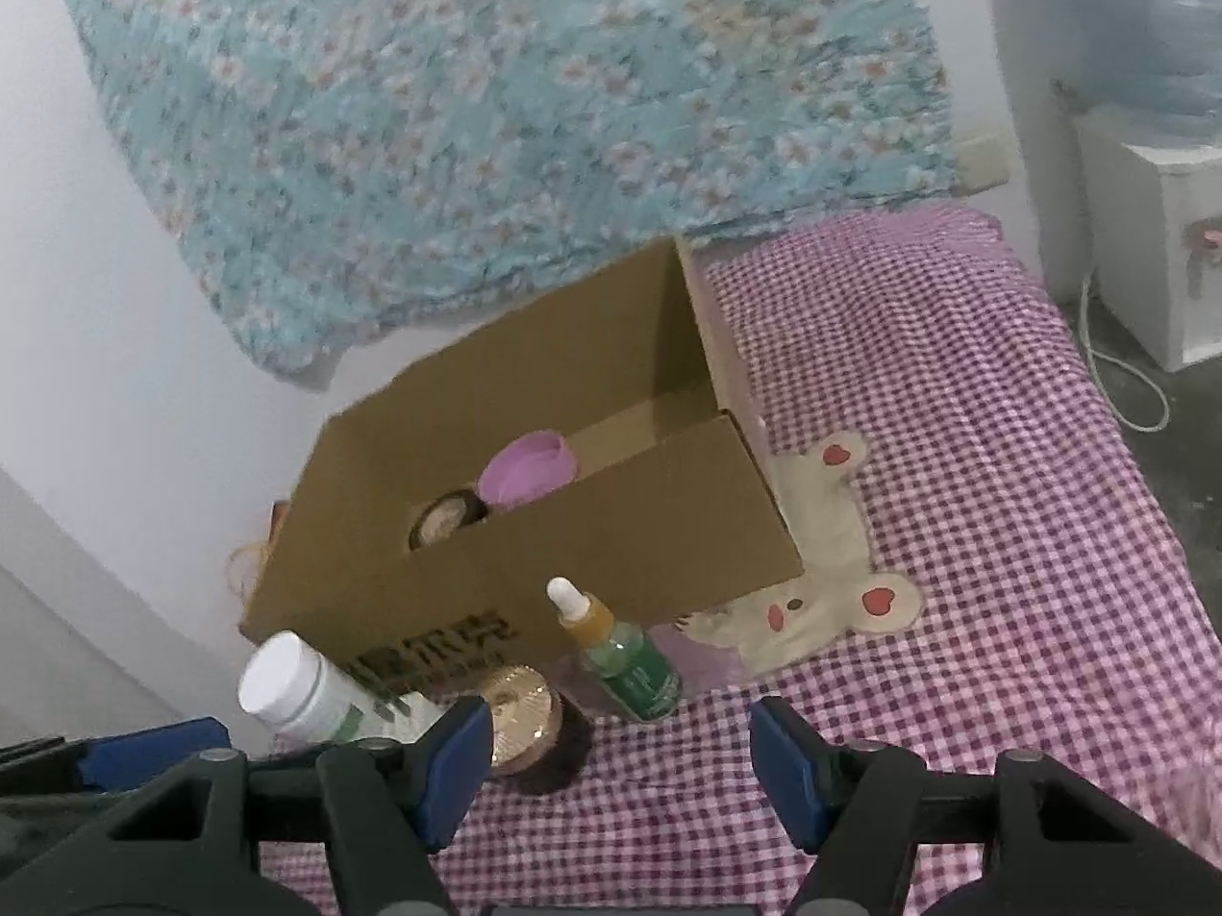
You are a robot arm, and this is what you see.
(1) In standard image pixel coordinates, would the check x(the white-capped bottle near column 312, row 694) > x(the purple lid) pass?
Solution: no
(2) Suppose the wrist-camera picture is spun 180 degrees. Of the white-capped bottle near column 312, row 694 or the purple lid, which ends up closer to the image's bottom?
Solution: the purple lid
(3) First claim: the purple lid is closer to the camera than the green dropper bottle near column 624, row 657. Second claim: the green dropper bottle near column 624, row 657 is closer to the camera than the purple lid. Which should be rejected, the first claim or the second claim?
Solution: the first claim
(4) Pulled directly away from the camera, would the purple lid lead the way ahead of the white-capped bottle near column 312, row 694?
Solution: yes
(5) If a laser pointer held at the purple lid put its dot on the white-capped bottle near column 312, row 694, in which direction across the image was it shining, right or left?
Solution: left
